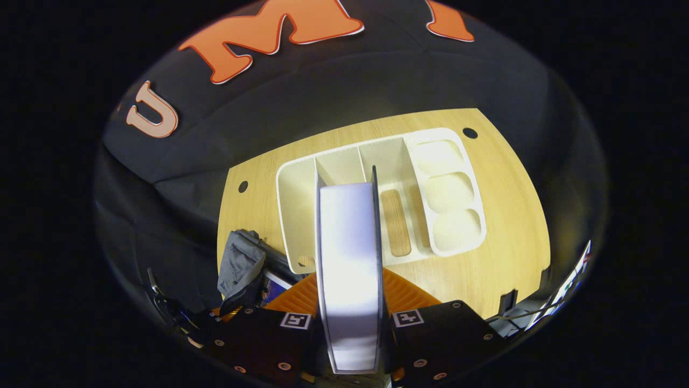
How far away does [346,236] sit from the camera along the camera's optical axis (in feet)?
0.357

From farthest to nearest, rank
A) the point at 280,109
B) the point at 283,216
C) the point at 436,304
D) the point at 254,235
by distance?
the point at 254,235
the point at 280,109
the point at 283,216
the point at 436,304

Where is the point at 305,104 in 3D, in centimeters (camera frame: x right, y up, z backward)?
(-11.0, 29.5, -39.9)

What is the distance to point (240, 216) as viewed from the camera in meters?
0.539

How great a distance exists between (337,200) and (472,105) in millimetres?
683

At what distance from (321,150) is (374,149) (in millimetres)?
298

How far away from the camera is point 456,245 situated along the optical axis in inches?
8.58

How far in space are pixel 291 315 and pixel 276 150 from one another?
0.661 m

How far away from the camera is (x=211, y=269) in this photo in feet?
2.230

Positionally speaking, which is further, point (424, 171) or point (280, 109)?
point (280, 109)

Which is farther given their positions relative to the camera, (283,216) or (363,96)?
(363,96)

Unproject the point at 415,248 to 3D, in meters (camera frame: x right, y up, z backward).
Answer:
(0.154, -0.123, -0.341)

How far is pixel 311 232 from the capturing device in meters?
0.404

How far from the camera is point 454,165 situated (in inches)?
9.25

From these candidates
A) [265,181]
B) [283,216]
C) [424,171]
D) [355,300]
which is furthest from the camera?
[265,181]

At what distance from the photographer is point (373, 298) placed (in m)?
0.091

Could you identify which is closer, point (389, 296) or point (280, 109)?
point (389, 296)

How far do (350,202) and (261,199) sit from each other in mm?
509

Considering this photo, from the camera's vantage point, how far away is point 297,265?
309 mm

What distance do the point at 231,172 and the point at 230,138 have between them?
26.8cm

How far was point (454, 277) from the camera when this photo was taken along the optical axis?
288mm

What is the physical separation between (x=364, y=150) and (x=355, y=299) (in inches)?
10.25

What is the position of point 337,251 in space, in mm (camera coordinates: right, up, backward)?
(-5, -39, -106)
